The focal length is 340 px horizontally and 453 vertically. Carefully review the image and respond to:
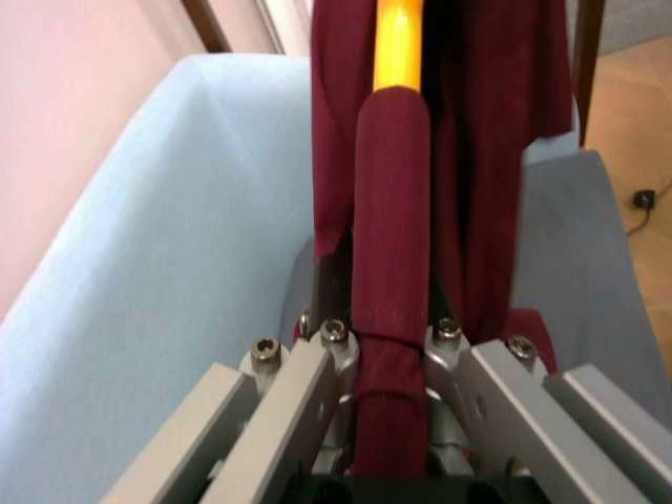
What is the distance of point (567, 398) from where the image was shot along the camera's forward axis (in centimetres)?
7.7

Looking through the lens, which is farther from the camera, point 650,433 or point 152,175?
point 152,175

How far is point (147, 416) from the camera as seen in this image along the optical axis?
46.2 cm

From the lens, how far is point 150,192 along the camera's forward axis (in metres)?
0.516

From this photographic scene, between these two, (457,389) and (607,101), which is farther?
(607,101)

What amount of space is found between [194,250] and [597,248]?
652 millimetres

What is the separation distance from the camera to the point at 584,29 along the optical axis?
0.724 metres

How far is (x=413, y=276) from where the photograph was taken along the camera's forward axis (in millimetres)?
104

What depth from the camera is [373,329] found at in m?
0.102

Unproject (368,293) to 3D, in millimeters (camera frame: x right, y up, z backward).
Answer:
(11, -9, -104)

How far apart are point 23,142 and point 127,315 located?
0.784 feet

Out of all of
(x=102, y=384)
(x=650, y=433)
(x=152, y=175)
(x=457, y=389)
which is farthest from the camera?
(x=152, y=175)

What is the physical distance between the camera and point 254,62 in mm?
642

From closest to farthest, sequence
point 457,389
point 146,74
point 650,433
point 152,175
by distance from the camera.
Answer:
point 650,433 → point 457,389 → point 152,175 → point 146,74

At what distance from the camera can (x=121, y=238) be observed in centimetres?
47.0

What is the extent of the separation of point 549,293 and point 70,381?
65.6 cm

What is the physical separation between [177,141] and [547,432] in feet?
2.019

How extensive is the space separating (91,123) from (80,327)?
11.62 inches

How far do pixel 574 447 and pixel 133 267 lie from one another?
0.526 m

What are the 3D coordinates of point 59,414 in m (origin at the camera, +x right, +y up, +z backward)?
(-0.307, -0.135, -0.377)

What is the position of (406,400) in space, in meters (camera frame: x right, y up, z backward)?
(0.020, -0.031, -0.095)

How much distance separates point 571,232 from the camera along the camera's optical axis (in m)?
0.549

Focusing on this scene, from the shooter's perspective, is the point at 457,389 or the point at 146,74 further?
the point at 146,74
